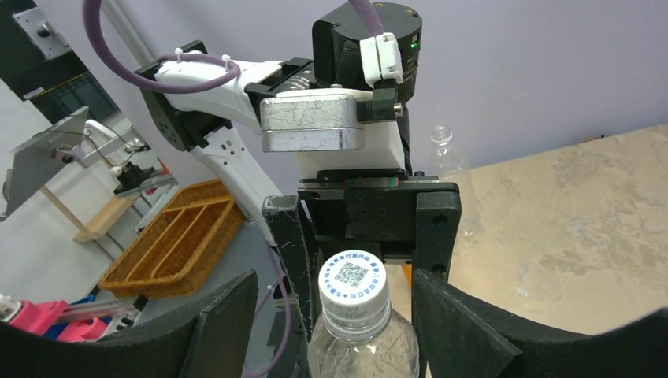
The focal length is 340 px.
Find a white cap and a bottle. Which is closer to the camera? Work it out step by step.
White cap: pixel (354, 285), depth ≈ 13.6 cm
Bottle: pixel (450, 167), depth ≈ 53.1 cm
Depths: 13.6 < 53.1
Closer to the camera: white cap
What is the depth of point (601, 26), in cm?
58.3
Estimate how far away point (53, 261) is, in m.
2.394
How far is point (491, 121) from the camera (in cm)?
71.0
